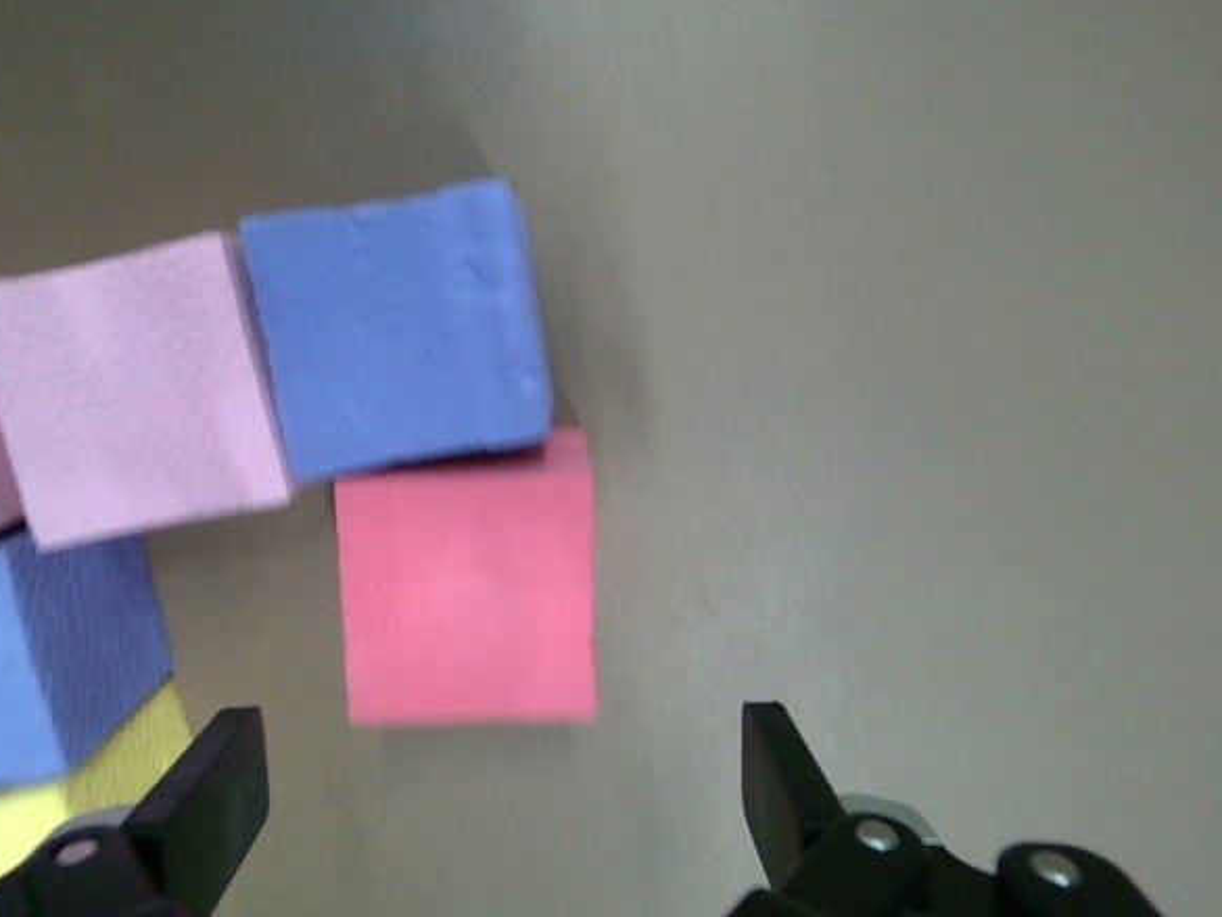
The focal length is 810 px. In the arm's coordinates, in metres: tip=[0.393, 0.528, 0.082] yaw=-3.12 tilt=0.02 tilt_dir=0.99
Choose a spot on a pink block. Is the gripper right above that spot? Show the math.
Pink block: at (466, 556)
Where the gripper would land: (511, 667)
Error right in the image: about -0.009 m
Error up in the image: about 0.026 m
Image right, in the arm's axes = (cos(yaw), sin(yaw)) = (cos(-3.12), sin(-3.12)) = (-1.000, -0.022)
Image up, in the arm's axes = (-sin(yaw), cos(yaw)) = (0.022, -1.000)
Move = error right * image right + error up * image up = -0.009 * (-1.000, -0.022) + 0.026 * (0.022, -1.000) = (0.010, -0.026) m
Target = tip + move = (0.393, 0.528) + (0.010, -0.026) = (0.403, 0.502) m
Distance to move = sqrt(0.010^2 + (-0.026)^2) = 0.028 m
Lined up (within 0.02 m)? 0.028 >= 0.02, so no
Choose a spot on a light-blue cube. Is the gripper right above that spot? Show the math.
Light-blue cube: at (397, 306)
Where the gripper would land: (511, 667)
Error right in the image: about -0.024 m
Error up in the image: about 0.083 m
Image right, in the arm's axes = (cos(yaw), sin(yaw)) = (cos(-3.12), sin(-3.12)) = (-1.000, -0.022)
Image up, in the arm's axes = (-sin(yaw), cos(yaw)) = (0.022, -1.000)
Move = error right * image right + error up * image up = -0.024 * (-1.000, -0.022) + 0.083 * (0.022, -1.000) = (0.026, -0.082) m
Target = tip + move = (0.393, 0.528) + (0.026, -0.082) = (0.419, 0.446) m
Distance to move = sqrt(0.026^2 + (-0.082)^2) = 0.086 m
Lined up (within 0.02 m)? 0.086 >= 0.02, so no
